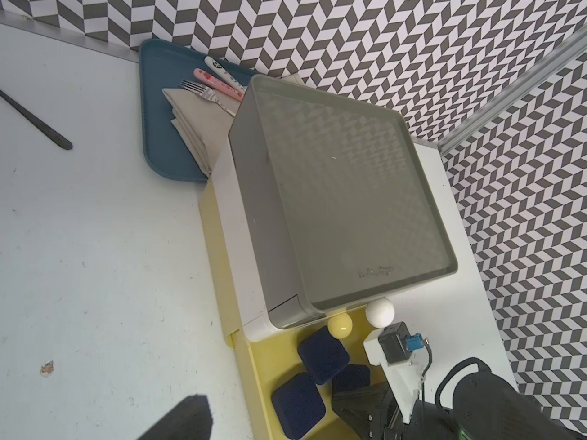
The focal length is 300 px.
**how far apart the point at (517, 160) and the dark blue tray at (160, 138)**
31.4 inches

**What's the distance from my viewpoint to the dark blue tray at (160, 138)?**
17.5 inches

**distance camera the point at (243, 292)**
12.6 inches

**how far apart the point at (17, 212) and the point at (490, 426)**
19.3 inches

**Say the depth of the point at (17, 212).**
13.9 inches

